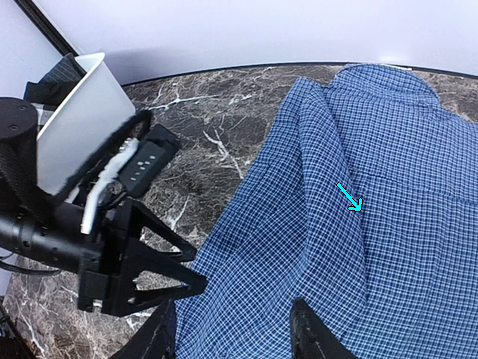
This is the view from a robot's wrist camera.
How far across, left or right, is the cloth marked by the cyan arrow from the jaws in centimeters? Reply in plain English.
It comes to 14.9 cm right.
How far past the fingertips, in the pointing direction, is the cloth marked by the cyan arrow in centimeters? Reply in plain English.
Roughly 17.3 cm ahead of the tips.
